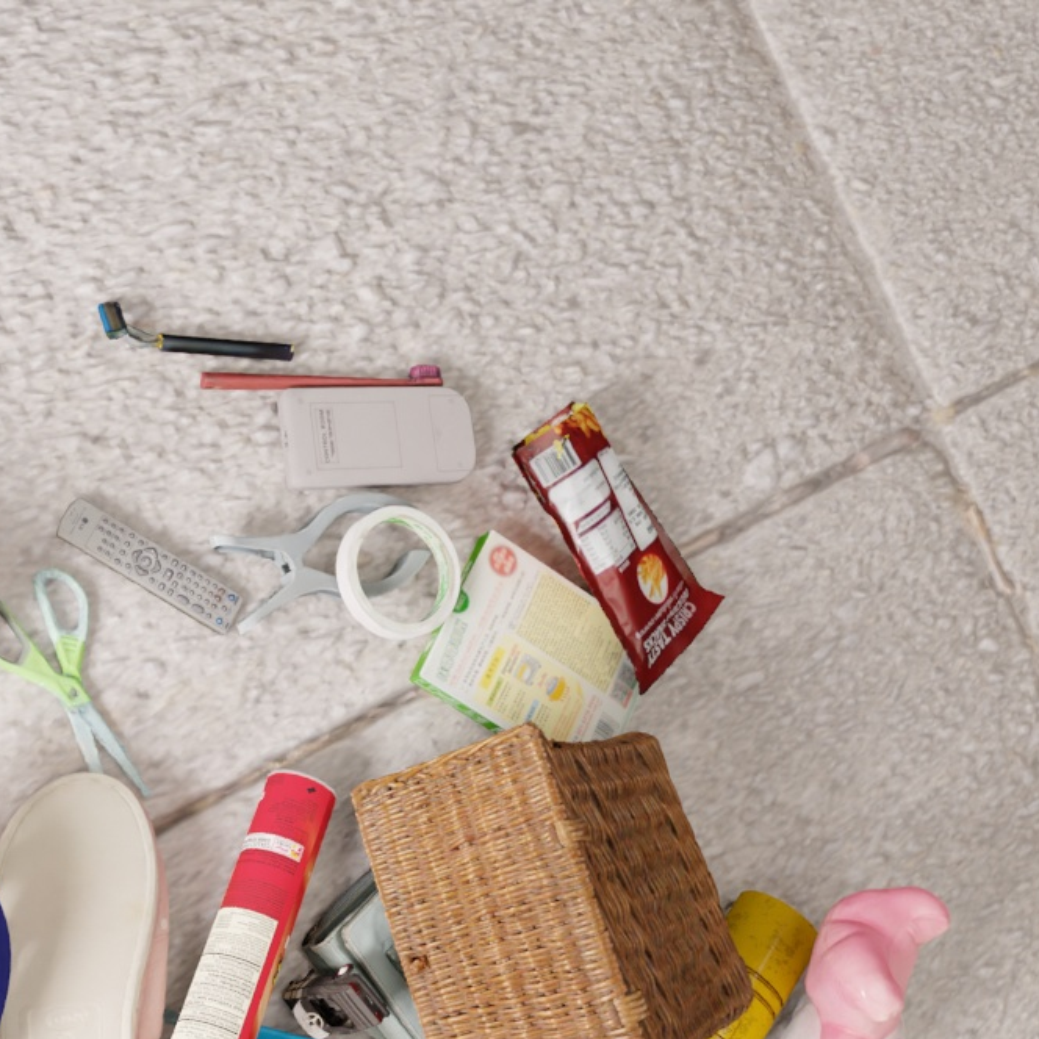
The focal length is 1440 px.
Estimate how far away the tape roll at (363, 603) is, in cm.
102.4
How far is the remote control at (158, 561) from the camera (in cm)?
98.4
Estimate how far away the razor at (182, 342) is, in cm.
102.5
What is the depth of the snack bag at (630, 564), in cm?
110.0
